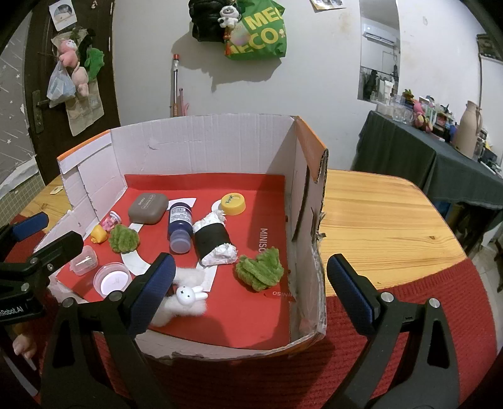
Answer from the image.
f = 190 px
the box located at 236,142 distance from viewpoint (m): 0.229
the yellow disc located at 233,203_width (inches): 1.1
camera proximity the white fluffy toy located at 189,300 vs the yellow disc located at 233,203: white fluffy toy
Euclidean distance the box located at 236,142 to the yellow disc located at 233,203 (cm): 7.4
